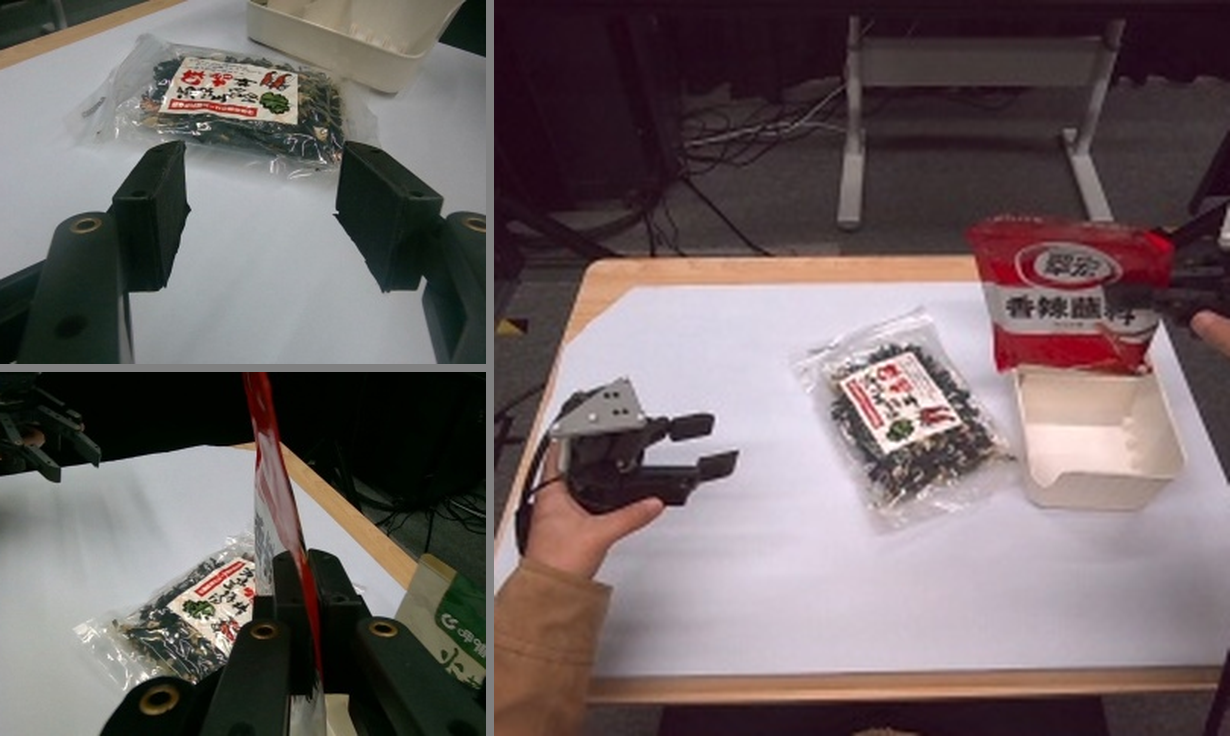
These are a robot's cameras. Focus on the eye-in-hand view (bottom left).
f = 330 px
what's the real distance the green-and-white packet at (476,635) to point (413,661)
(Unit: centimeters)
They're about 19.4 cm apart.

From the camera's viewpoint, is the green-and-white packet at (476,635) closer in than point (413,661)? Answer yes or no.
No

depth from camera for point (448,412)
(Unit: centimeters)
Somewhere near 128.3 cm.

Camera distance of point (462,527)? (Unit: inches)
It's about 63.2 in away.

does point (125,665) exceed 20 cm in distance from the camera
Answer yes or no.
Yes

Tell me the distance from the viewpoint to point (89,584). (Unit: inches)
16.7 in from the camera.

